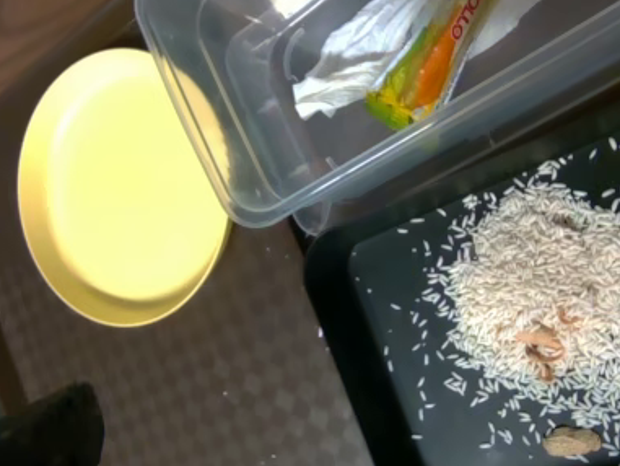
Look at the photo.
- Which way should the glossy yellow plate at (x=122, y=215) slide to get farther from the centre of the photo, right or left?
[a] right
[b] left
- b
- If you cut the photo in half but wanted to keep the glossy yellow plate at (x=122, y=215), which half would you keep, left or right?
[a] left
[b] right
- a
